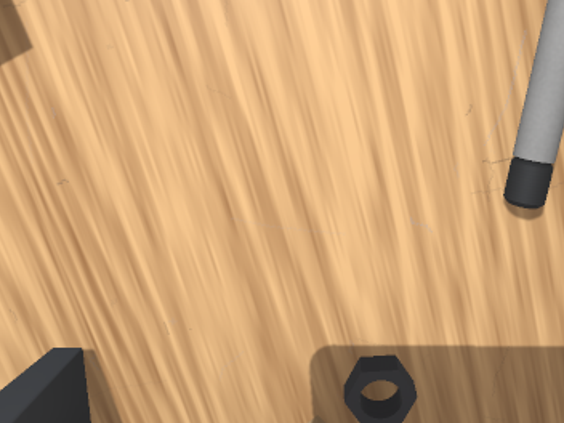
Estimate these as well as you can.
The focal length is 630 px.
What's the distance to the nut at (388, 406) from the camera position (centimetres)? Just the number.
=> 12.8
Estimate how far from the lens the surface at (414, 218) is. Measure in centimetres. Just the number.
=> 12.1
Distance of the surface at (321, 258) relative to the nut at (388, 406) (centimetres)? Just the number.
=> 3.5
How much is the distance from the surface at (414, 218) to the surface at (297, 305) (centimetres)? Just the number.
=> 2.9
what depth is the surface at (297, 305) at
Measure in centimetres. Just the number.
=> 12.7
distance from camera to the surface at (398, 196) (centimetres)? Just the number.
=> 12.0
In this picture, how far from the camera is the surface at (321, 258) (centimetres)? Just the number.
=> 12.4
